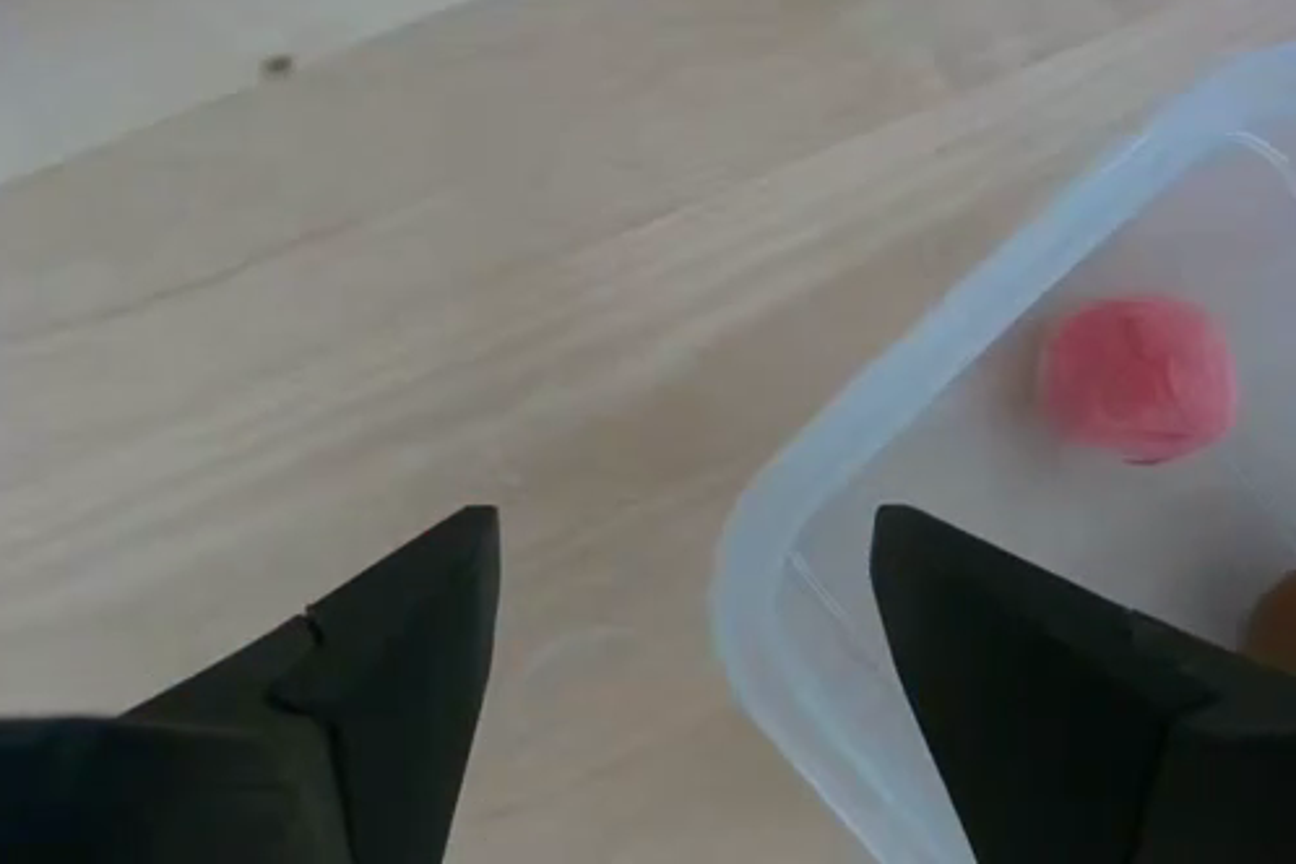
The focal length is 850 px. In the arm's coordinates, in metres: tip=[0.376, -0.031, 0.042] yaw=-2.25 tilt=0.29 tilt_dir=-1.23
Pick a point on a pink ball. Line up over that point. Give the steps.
Pink ball: pixel (1135, 360)
Spot straight below the gripper: (632, 479)
Gap right in the picture ≈ 0.083 m
Gap up in the picture ≈ 0.023 m
Picture right, in the arm's axes = (cos(yaw), sin(yaw)) = (cos(-2.25), sin(-2.25)) = (-0.628, -0.778)
Picture up, in the arm's axes = (-sin(yaw), cos(yaw)) = (0.778, -0.628)
Move = gap right × picture right + gap up × picture up = 0.083 × (-0.628, -0.778) + 0.023 × (0.778, -0.628) = (-0.034, -0.079) m
Goal = tip + move = (0.376, -0.031) + (-0.034, -0.079) = (0.342, -0.110) m
Distance to move = √((-0.034)² + (-0.079)²) = 0.086 m
Lined up before the move (within 0.02 m)? 0.086 ≥ 0.02, so no
